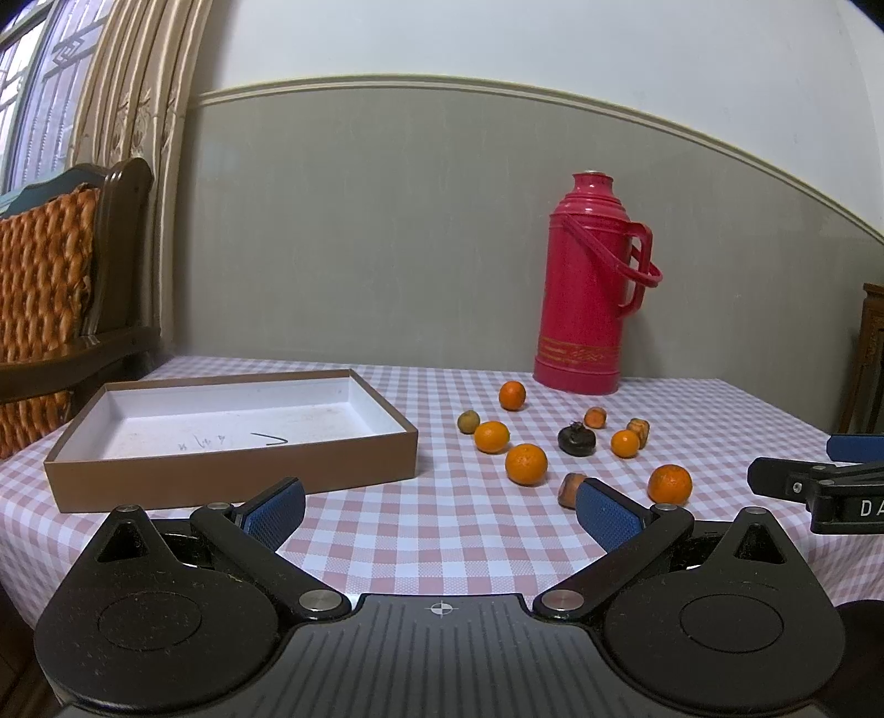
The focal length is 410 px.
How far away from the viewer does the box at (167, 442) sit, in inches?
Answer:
13.8
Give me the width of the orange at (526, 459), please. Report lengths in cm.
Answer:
3.8
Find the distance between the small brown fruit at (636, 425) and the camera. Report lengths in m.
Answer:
0.435
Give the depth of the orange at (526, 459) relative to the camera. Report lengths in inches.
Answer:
13.7
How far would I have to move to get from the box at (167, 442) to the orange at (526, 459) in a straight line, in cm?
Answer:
35.3
